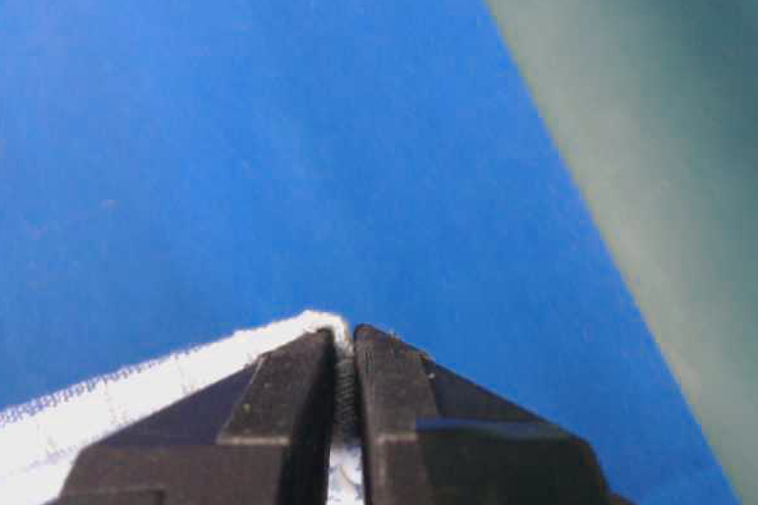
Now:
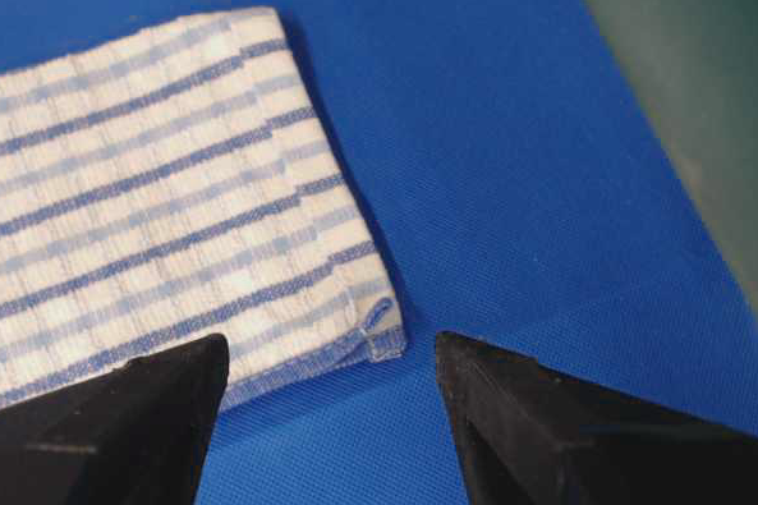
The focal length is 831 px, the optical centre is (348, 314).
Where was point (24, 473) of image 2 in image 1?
on the gripper
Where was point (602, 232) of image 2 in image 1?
[594, 443]
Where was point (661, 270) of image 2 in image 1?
[656, 485]
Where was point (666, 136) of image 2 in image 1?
[660, 334]
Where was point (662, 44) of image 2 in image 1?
[655, 232]
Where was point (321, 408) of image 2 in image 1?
out of view
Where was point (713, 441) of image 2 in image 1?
on the gripper
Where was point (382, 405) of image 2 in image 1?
out of view
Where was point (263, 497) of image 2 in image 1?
out of view
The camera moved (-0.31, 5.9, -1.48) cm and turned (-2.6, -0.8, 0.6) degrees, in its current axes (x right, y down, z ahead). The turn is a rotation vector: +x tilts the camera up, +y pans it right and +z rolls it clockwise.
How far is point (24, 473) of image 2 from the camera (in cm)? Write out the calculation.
Match in image 1: it moves with the camera, so can't triangulate
Depth ~ 8.1 cm
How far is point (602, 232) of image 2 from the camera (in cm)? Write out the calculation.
Match in image 1: (594, 443)
Lens distortion: small
Without the rotation = (594, 443) rotated by (2.6, 0.8, -0.6) degrees = (606, 402)
Shift in y = 402 - 232 = 170 px
Pixels from centre = 402 - 314 = 88 px
Depth = (focal length * move down - pixels from centre * move ahead) / shift = (831 * 5.9 - 88 * (-1.48)) / 170 = (4902.9 - (-130.24)) / 170 = 5033.14 / 170 = 29.6 cm
